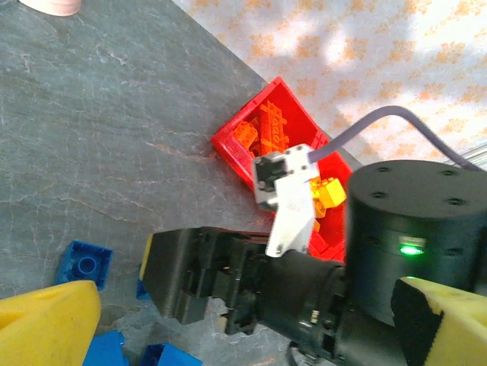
Centering the tool tip on the orange clip-ended brick at (275, 140) calls for a sideways translation of 4.6 cm to the right.
The remaining forward travel before the fingers are even with the orange clip-ended brick at (275, 140) is 36.7 cm.
Compared with the jaws, the blue brick at (85, 261) is off to the left.
